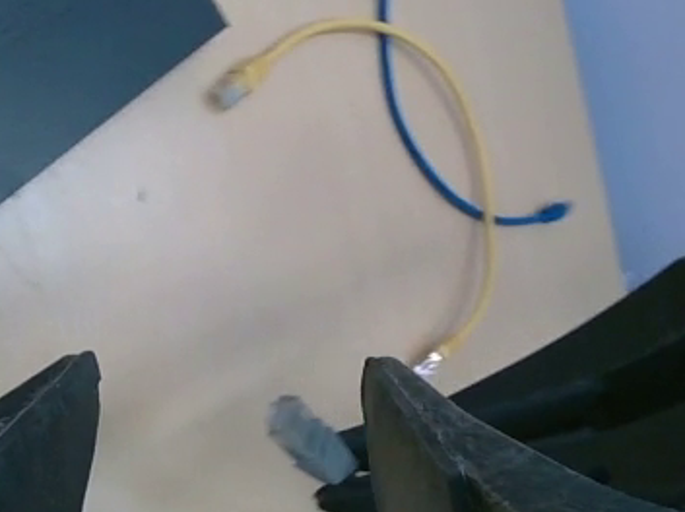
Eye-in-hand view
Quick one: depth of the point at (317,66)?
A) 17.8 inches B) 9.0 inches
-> A
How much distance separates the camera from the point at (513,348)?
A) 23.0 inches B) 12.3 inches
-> A
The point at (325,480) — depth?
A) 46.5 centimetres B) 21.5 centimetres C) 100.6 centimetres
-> B
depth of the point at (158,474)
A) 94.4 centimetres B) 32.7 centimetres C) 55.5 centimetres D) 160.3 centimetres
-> B
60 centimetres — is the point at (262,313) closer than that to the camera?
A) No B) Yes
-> B
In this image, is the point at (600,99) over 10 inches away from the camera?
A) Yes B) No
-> A
